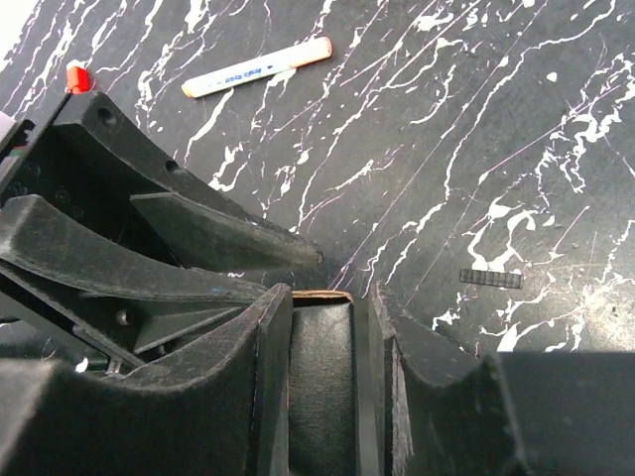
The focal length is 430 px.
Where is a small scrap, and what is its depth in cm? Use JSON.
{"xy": [487, 278], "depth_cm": 20.9}
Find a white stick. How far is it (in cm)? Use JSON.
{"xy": [310, 52], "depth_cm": 27.9}
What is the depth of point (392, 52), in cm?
26.1
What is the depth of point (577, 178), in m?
0.202
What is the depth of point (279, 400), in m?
0.128
